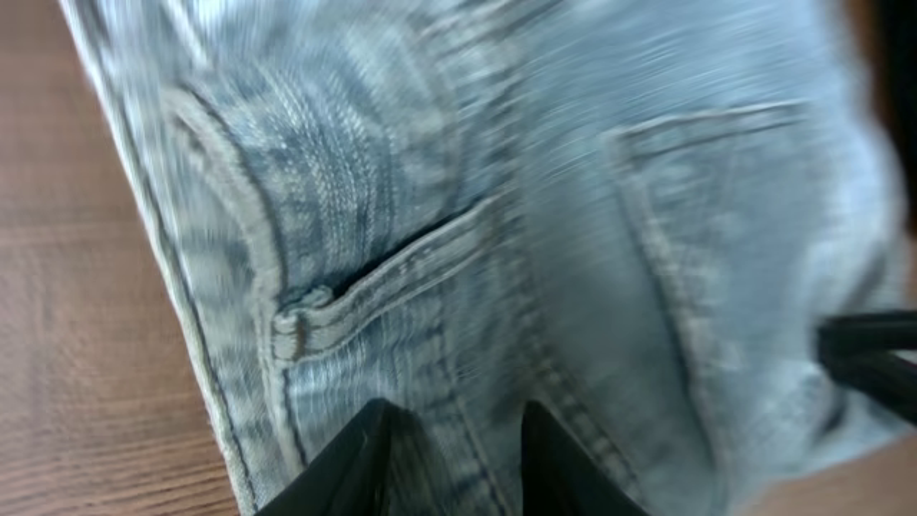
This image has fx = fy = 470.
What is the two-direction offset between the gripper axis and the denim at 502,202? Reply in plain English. Shift 1.4 cm right and 2.3 cm up.
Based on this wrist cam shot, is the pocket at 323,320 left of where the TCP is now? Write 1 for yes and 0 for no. 1
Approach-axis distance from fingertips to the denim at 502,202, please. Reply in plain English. About 7.0 cm, forward only.
